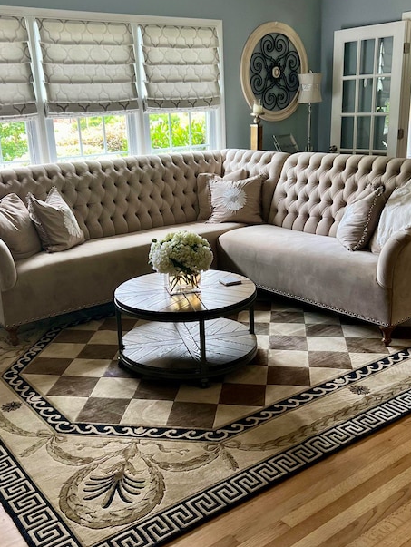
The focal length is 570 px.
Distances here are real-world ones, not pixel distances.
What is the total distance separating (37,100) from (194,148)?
1.68 metres

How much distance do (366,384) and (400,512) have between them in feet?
3.07

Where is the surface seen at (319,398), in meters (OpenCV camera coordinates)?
(0.55, 0.60, 2.76)

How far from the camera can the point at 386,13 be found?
5.65 m

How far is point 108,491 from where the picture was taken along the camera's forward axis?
215 cm

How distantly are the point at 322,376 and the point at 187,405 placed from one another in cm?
74

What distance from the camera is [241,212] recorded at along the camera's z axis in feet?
14.9

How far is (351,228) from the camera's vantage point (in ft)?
11.8

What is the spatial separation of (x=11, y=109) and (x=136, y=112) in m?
1.15

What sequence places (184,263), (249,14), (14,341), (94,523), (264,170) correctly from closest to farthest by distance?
(94,523)
(184,263)
(14,341)
(264,170)
(249,14)

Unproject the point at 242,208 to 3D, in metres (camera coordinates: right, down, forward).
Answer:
(0.29, -0.51, 4.53)

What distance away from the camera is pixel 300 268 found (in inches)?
143

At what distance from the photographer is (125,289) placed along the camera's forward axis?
10.4 ft

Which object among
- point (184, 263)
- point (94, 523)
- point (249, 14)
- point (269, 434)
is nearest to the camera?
point (94, 523)

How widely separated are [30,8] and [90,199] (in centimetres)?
151

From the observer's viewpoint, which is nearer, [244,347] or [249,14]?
[244,347]

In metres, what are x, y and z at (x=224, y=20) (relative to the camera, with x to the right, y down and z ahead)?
(0.18, -2.43, 5.52)

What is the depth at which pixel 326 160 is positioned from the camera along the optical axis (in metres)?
4.23

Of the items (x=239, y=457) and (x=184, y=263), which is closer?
(x=239, y=457)

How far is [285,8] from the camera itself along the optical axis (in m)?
5.97

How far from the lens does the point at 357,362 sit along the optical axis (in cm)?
312

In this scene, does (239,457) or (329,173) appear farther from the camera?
(329,173)

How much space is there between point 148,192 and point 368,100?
2.78m
